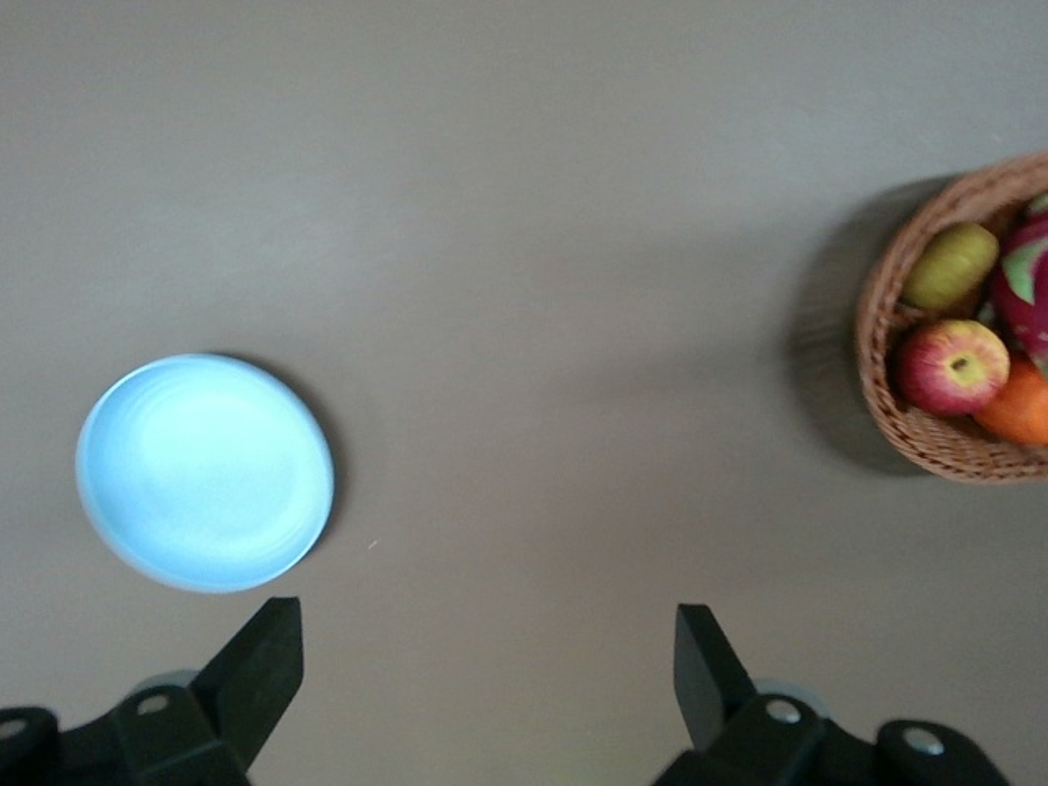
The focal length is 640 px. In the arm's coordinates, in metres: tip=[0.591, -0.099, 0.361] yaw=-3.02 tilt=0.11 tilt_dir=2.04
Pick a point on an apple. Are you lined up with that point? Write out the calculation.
Apple: at (952, 364)
Where the gripper would land: (499, 390)
Gap right in the picture ~ 0.334 m
Gap up in the picture ~ 0.023 m
Picture right, in the arm's axes = (cos(yaw), sin(yaw)) = (cos(-3.02), sin(-3.02)) = (-0.993, -0.121)
Picture up, in the arm's axes = (-sin(yaw), cos(yaw)) = (0.121, -0.993)
Move = gap right * picture right + gap up * picture up = 0.334 * (-0.993, -0.121) + 0.023 * (0.121, -0.993) = (-0.329, -0.063) m
New position = tip + move = (0.591, -0.099) + (-0.329, -0.063) = (0.262, -0.162) m
Distance to move = sqrt((-0.329)**2 + (-0.063)**2) = 0.335 m
Lined up (within 0.02 m)? 0.335 >= 0.02, so no
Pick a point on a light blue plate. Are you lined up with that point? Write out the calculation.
Light blue plate: at (205, 478)
Where the gripper would land: (499, 390)
Gap right in the picture ~ -0.246 m
Gap up in the picture ~ -0.069 m
Picture right, in the arm's axes = (cos(yaw), sin(yaw)) = (cos(-3.02), sin(-3.02)) = (-0.993, -0.121)
Picture up, in the arm's axes = (-sin(yaw), cos(yaw)) = (0.121, -0.993)
Move = gap right * picture right + gap up * picture up = -0.246 * (-0.993, -0.121) + (-0.069) * (0.121, -0.993) = (0.236, 0.098) m
New position = tip + move = (0.591, -0.099) + (0.236, 0.098) = (0.827, -0.001) m
Distance to move = sqrt(0.236**2 + 0.098**2) = 0.256 m
Lined up (within 0.02 m)? 0.256 >= 0.02, so no
